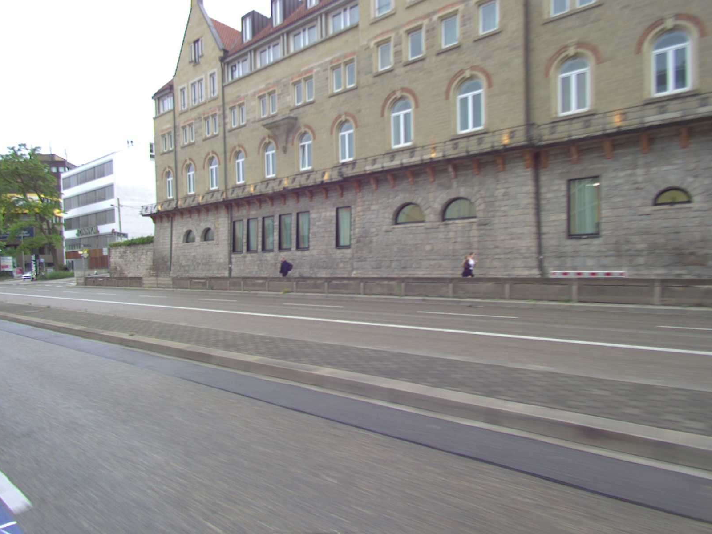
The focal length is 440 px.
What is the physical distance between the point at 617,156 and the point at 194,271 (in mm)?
28319

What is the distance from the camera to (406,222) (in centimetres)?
2251

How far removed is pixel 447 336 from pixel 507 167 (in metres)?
12.5

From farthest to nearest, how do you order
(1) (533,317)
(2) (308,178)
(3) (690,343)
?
1. (2) (308,178)
2. (1) (533,317)
3. (3) (690,343)

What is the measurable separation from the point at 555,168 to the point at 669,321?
9079mm

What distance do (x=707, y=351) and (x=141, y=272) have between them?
136ft

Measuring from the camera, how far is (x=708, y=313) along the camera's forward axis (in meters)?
12.5

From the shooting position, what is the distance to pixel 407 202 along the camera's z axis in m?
22.1

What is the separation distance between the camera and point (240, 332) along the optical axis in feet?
33.1

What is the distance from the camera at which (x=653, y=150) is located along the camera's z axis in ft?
55.4

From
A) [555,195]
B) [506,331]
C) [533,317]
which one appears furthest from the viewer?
[555,195]

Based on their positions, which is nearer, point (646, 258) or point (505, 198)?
point (646, 258)

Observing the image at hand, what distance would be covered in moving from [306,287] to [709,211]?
624 inches

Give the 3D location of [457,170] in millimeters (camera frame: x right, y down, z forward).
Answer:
(4572, -4274, 20662)

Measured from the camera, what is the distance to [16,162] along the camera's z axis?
54.4 metres

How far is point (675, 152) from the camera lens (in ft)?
54.1

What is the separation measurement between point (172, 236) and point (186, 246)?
2.69 meters

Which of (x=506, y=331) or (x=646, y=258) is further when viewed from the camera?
(x=646, y=258)

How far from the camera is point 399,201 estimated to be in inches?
883

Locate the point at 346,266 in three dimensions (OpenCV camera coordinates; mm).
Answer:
(-547, -5, 25181)

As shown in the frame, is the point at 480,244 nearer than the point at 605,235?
No

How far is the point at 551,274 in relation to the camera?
18.7 metres

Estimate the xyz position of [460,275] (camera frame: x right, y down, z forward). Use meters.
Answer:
(4.30, 0.34, 18.83)
